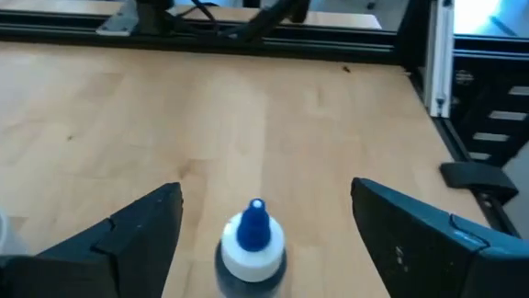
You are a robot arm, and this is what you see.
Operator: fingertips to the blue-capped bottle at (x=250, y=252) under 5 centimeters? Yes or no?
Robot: yes
